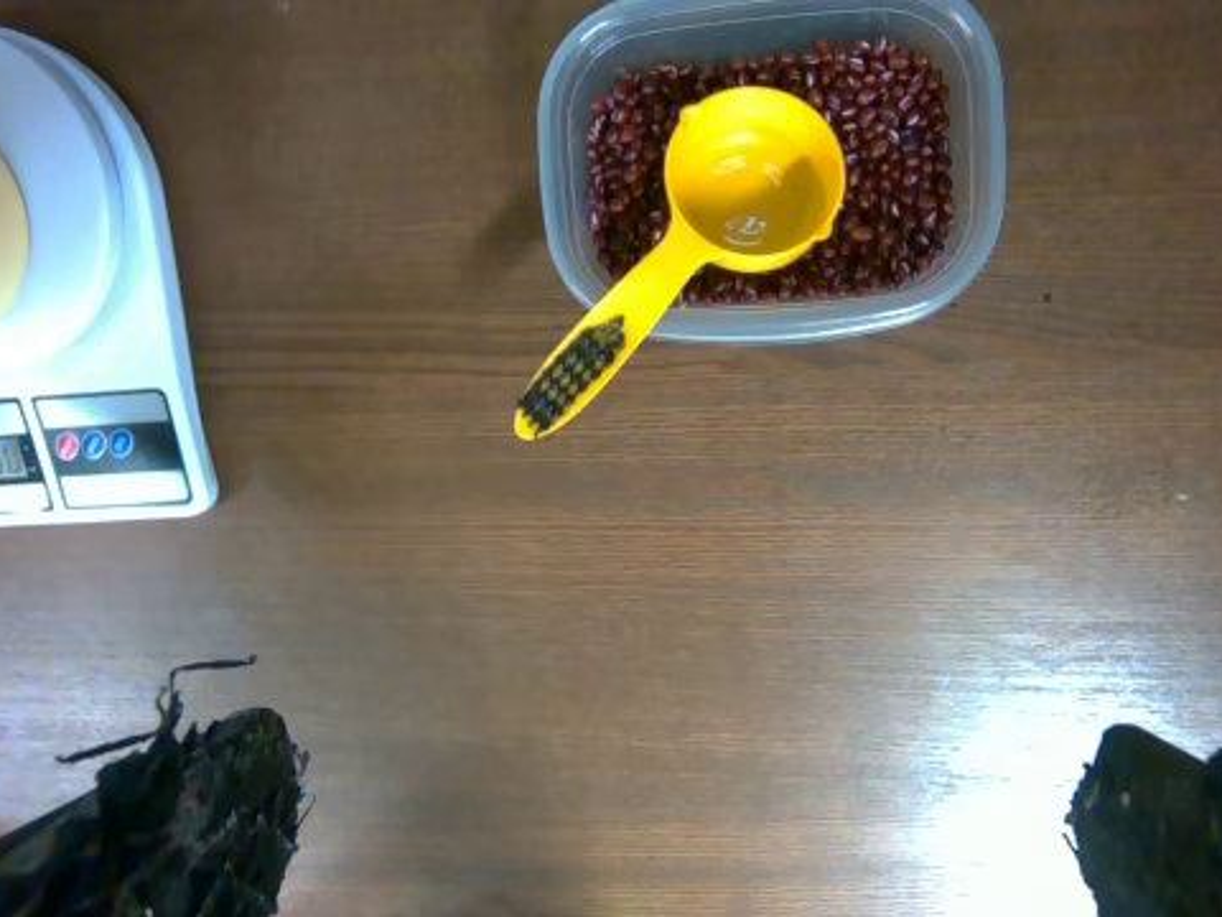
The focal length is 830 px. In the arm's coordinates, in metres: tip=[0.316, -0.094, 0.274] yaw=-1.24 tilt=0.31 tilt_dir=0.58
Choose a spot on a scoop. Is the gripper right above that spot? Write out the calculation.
Scoop: at (744, 184)
Spot straight below the gripper: (751, 455)
Offset right in the picture: about -0.002 m
Offset up in the picture: about 0.108 m
Picture right, in the arm's axes = (cos(yaw), sin(yaw)) = (cos(-1.24), sin(-1.24)) = (0.325, -0.946)
Picture up, in the arm's axes = (-sin(yaw), cos(yaw)) = (0.946, 0.325)
Move = offset right * picture right + offset up * picture up = -0.002 * (0.325, -0.946) + 0.108 * (0.946, 0.325) = (0.102, 0.037) m
New position = tip + move = (0.316, -0.094) + (0.102, 0.037) = (0.418, -0.057) m
Distance to move = sqrt(0.102^2 + 0.037^2) = 0.109 m
Lined up (within 0.02 m)? 0.109 >= 0.02, so no
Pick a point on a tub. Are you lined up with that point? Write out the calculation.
Tub: at (770, 314)
Spot straight below the gripper: (751, 455)
Offset right in the picture: about 0.008 m
Offset up in the picture: about 0.060 m
Picture right, in the arm's axes = (cos(yaw), sin(yaw)) = (cos(-1.24), sin(-1.24)) = (0.325, -0.946)
Picture up, in the arm's axes = (-sin(yaw), cos(yaw)) = (0.946, 0.325)
Move = offset right * picture right + offset up * picture up = 0.008 * (0.325, -0.946) + 0.060 * (0.946, 0.325) = (0.059, 0.012) m
New position = tip + move = (0.316, -0.094) + (0.059, 0.012) = (0.375, -0.082) m
Distance to move = sqrt(0.059^2 + 0.012^2) = 0.060 m
Lined up (within 0.02 m)? 0.060 >= 0.02, so no
